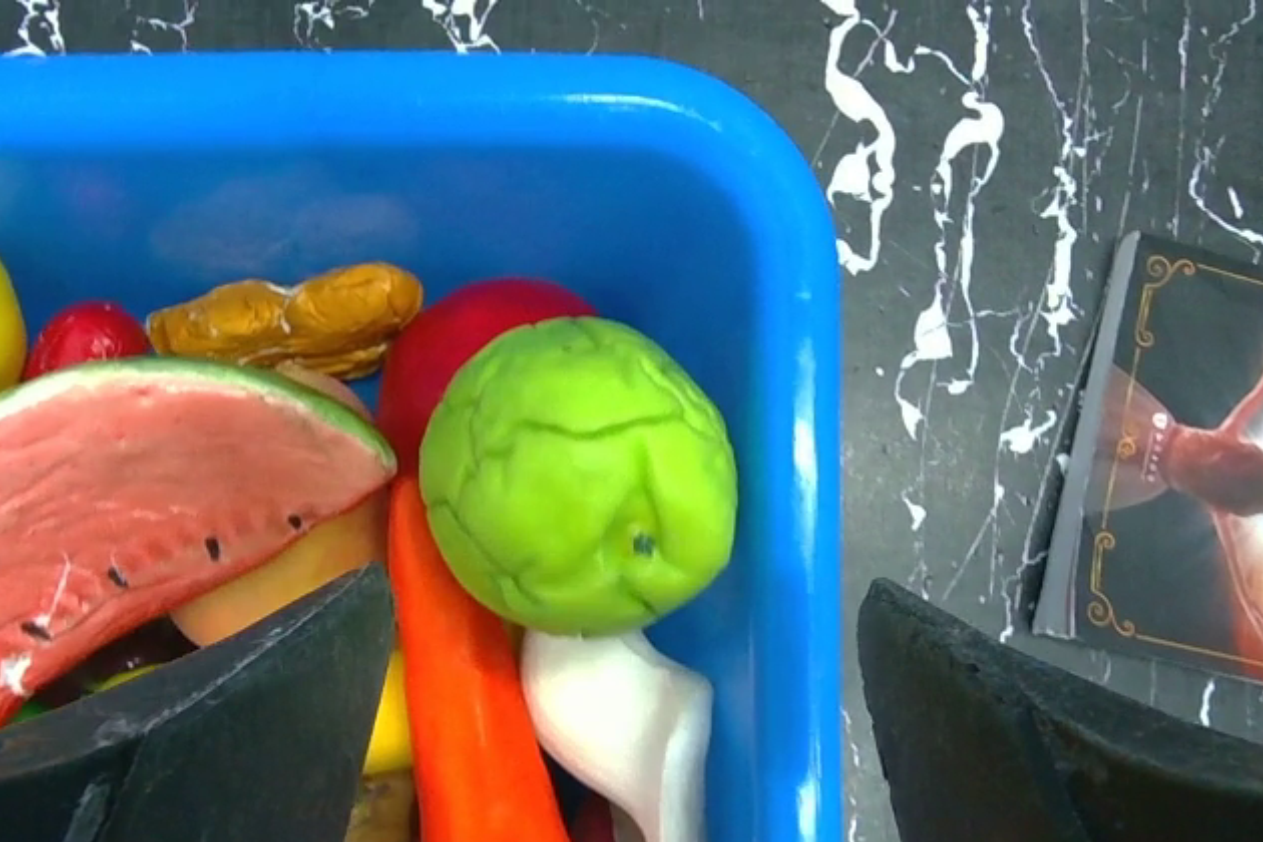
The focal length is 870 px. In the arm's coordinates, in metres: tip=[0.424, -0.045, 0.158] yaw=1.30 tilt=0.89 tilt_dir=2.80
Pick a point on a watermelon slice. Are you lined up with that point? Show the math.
Watermelon slice: pixel (125, 480)
Going straight down, the gripper lands at: (615, 590)
Offset right in the image ≈ -0.104 m
Offset up in the image ≈ 0.021 m
Image right, in the arm's axes = (cos(yaw), sin(yaw)) = (cos(1.30), sin(1.30)) = (0.267, 0.964)
Image up, in the arm's axes = (-sin(yaw), cos(yaw)) = (-0.964, 0.267)
Move = offset right × image right + offset up × image up = -0.104 × (0.267, 0.964) + 0.021 × (-0.964, 0.267) = (-0.048, -0.095) m
Goal = tip + move = (0.424, -0.045) + (-0.048, -0.095) = (0.376, -0.140) m
Distance to move = √((-0.048)² + (-0.095)²) = 0.106 m
Lined up (within 0.02 m)? 0.106 ≥ 0.02, so no
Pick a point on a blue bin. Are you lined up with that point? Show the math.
Blue bin: pixel (155, 179)
Going straight down, the gripper lands at: (615, 590)
Offset right in the image ≈ -0.094 m
Offset up in the image ≈ 0.083 m
Image right, in the arm's axes = (cos(yaw), sin(yaw)) = (cos(1.30), sin(1.30)) = (0.267, 0.964)
Image up, in the arm's axes = (-sin(yaw), cos(yaw)) = (-0.964, 0.267)
Move = offset right × image right + offset up × image up = -0.094 × (0.267, 0.964) + 0.083 × (-0.964, 0.267) = (-0.105, -0.068) m
Goal = tip + move = (0.424, -0.045) + (-0.105, -0.068) = (0.319, -0.113) m
Distance to move = √((-0.105)² + (-0.068)²) = 0.125 m
Lined up (within 0.02 m)? 0.125 ≥ 0.02, so no
